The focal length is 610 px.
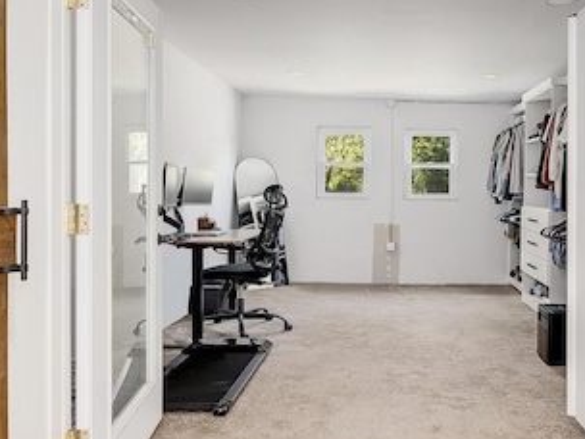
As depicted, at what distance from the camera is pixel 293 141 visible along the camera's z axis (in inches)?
290

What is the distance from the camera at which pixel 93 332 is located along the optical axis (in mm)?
2035

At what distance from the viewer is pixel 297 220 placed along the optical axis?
748cm

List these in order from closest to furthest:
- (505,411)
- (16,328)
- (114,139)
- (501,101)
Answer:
(16,328) < (114,139) < (505,411) < (501,101)

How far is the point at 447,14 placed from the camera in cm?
355

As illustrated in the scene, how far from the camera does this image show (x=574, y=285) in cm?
258

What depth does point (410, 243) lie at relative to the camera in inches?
286

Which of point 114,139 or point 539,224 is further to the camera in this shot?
point 539,224

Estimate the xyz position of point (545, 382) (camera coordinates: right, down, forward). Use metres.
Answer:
(1.48, 0.95, 3.42)

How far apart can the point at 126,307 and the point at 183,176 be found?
2.36m

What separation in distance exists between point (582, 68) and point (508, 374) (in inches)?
77.4

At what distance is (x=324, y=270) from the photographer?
743 cm

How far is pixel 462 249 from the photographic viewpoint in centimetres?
717

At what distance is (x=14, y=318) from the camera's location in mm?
1732

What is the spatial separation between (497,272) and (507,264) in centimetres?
15

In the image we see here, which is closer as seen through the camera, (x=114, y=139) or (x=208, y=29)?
(x=114, y=139)

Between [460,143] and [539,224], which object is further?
[460,143]

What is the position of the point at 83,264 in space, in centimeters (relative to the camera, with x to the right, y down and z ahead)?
(-62, 13, 197)

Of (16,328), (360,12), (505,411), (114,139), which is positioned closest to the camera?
(16,328)

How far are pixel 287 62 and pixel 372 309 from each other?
2421 millimetres

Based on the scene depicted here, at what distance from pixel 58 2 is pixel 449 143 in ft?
19.4

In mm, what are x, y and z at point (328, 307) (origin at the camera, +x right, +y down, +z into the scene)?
(370, 833, 5918)

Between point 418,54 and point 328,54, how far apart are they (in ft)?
2.40
